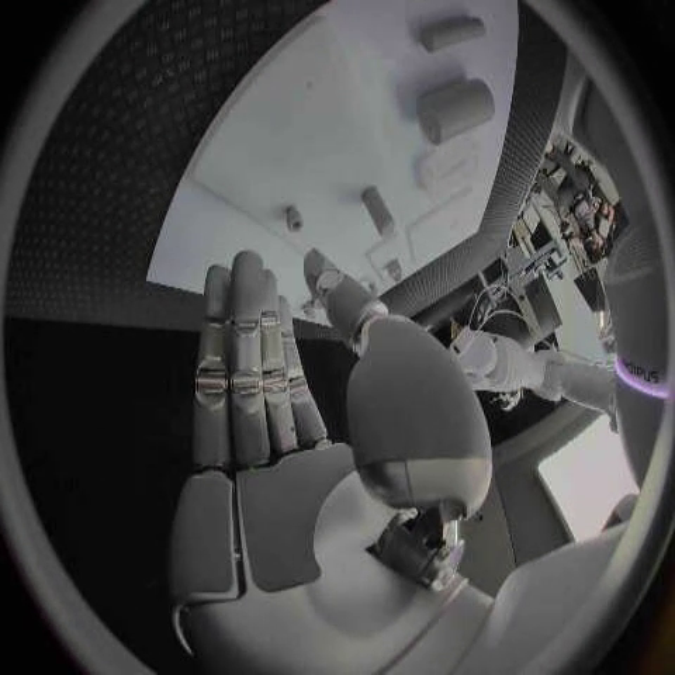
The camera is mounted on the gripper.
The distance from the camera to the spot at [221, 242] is 148mm.
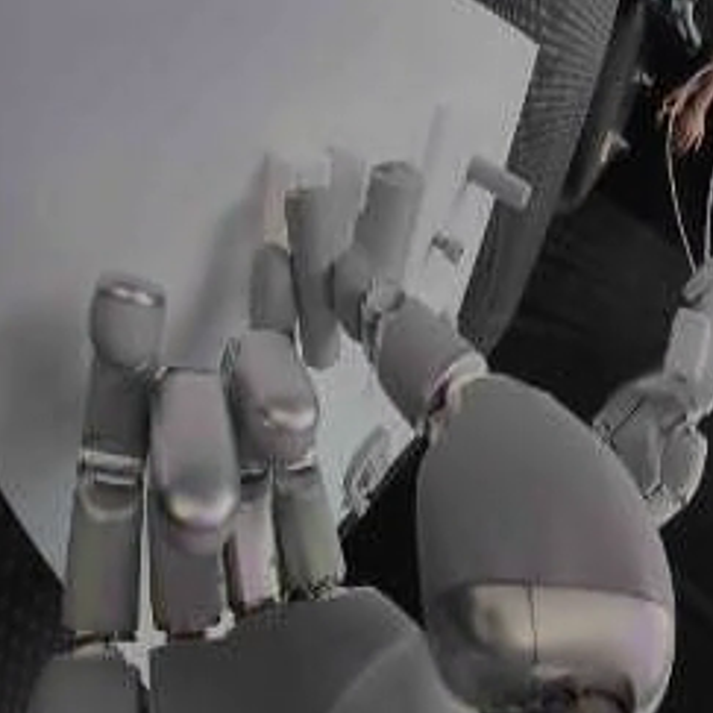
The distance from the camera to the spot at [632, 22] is 880mm.
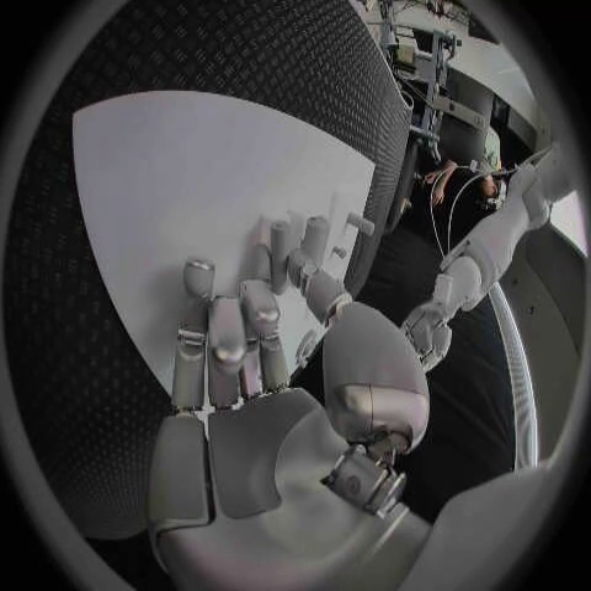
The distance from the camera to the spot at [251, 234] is 123mm.
